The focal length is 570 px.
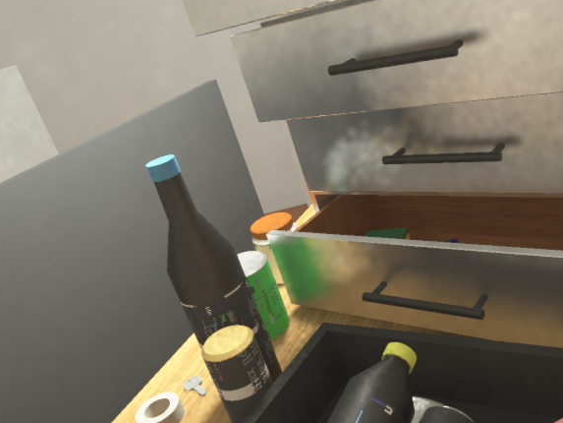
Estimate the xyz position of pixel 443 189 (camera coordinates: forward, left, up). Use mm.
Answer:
(695, -202, 27)

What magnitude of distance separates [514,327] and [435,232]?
307 millimetres

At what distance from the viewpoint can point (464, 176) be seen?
0.667 m

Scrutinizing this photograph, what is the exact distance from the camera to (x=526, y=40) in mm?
496

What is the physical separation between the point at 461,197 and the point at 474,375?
34.4cm

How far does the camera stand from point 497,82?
53.1 centimetres

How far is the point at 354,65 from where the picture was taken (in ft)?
1.926

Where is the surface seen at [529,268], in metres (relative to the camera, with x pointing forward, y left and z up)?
(0.543, -0.243, -0.056)

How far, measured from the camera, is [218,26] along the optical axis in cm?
66.1

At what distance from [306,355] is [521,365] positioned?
214 mm

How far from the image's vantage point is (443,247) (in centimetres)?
60.1

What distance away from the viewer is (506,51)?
0.512 m

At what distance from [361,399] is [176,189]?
0.275 meters

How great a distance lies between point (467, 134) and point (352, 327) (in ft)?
0.835

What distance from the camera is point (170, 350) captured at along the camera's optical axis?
1054mm

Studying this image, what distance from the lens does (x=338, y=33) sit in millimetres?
623

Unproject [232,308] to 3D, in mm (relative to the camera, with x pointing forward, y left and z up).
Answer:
(618, 52, -104)
